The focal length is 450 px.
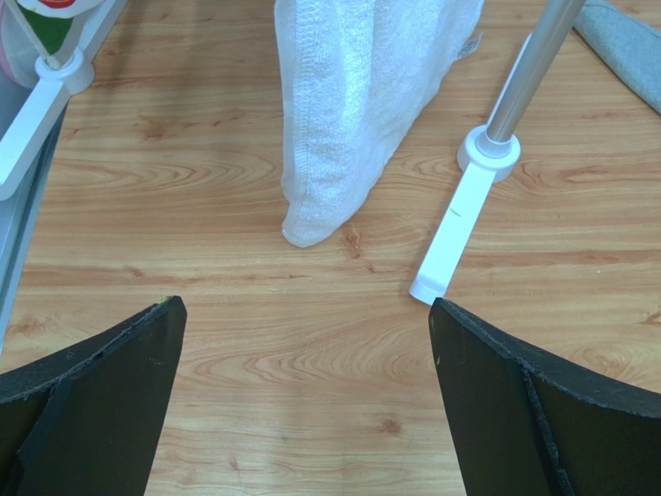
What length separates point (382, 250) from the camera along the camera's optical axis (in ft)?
1.444

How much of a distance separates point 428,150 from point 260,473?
1.173 ft

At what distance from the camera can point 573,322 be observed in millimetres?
415

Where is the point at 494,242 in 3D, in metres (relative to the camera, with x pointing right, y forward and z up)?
(0.160, 0.447, 0.005)

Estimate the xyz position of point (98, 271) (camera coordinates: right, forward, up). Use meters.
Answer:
(-0.225, 0.421, -0.023)

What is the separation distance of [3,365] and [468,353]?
16.87 inches

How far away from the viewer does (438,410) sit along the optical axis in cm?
37.9

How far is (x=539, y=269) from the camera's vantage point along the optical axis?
17.19 inches

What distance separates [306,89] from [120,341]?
20.3cm

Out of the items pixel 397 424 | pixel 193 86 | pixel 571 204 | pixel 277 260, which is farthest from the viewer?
pixel 193 86

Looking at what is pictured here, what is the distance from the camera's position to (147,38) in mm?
554

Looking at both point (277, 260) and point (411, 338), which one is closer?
point (411, 338)

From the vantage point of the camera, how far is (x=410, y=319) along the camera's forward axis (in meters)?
0.412

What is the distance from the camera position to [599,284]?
43.2 centimetres

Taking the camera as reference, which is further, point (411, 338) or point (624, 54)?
point (624, 54)

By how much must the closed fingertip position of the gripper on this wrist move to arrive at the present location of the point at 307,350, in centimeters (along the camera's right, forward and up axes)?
(-1.3, 24.7, -7.1)

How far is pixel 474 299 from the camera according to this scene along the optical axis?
422 millimetres

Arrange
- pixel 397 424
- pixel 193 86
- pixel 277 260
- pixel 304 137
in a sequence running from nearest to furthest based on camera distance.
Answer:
pixel 304 137 → pixel 397 424 → pixel 277 260 → pixel 193 86

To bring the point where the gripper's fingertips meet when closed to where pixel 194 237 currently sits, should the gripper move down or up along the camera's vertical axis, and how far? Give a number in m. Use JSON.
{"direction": "up", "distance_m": 0.031}

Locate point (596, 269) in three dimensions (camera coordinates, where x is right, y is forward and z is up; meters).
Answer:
(0.255, 0.438, -0.020)

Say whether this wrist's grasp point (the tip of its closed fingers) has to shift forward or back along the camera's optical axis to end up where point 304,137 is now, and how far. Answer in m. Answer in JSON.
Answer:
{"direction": "forward", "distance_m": 0.141}

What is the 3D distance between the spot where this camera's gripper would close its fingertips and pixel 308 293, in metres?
0.271

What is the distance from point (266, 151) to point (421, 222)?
18.2 cm

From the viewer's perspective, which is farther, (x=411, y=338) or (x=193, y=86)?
(x=193, y=86)

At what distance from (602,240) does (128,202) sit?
1.575 ft

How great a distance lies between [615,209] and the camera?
467 mm

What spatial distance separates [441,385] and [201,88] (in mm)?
485
